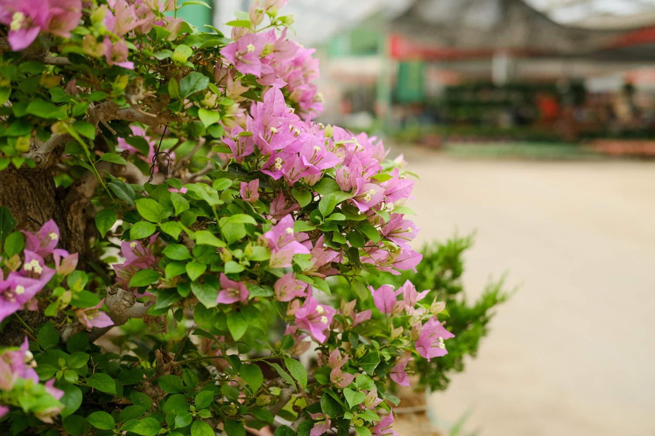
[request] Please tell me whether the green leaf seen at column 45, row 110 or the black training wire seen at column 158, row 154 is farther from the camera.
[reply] The black training wire.
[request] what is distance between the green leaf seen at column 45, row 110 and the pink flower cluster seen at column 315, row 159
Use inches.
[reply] 9.9 inches.
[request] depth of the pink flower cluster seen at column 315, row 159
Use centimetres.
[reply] 82.1 centimetres.
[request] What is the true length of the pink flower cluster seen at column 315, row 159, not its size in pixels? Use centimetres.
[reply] 21.7 centimetres.
